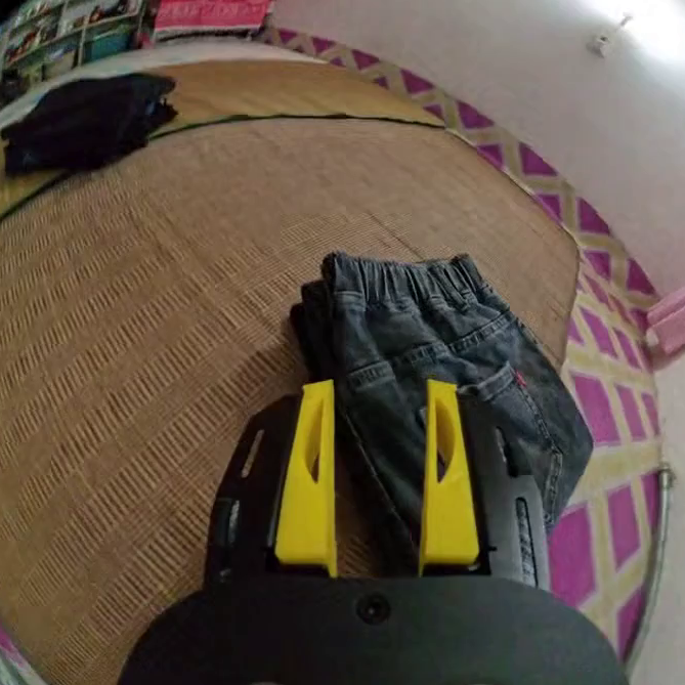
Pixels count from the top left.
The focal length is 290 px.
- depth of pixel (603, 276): 95 centimeters
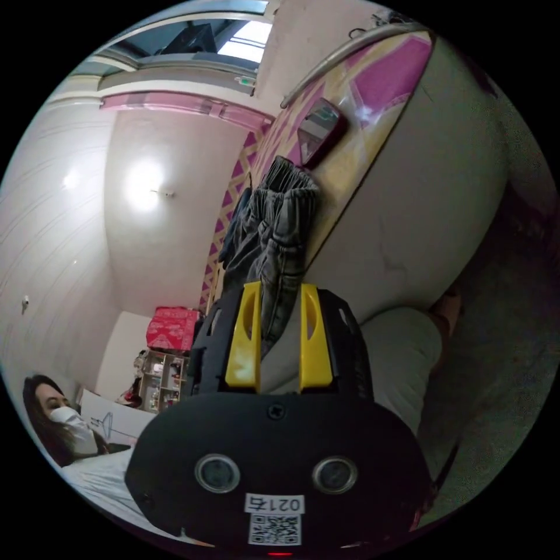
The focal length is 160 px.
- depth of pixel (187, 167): 138 centimeters
